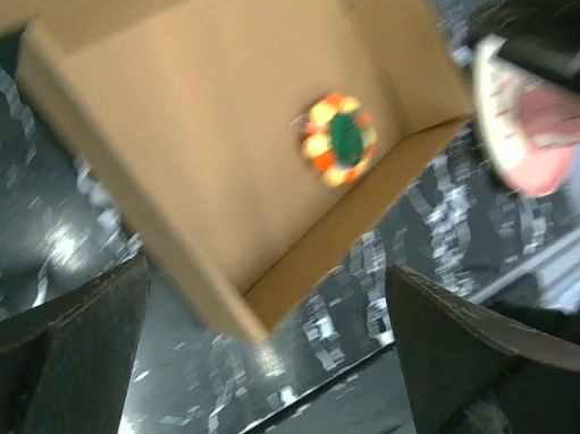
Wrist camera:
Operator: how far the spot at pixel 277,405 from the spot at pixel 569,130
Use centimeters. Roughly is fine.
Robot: The distance is about 40 cm.
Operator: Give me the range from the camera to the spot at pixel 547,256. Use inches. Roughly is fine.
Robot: I'd say 21 in.
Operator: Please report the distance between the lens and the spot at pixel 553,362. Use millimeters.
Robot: About 70 mm from the camera.
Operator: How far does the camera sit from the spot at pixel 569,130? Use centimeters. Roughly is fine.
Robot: Roughly 46 cm.
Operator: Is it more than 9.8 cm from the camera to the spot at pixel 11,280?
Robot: Yep.
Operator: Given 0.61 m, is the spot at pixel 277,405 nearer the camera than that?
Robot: Yep.
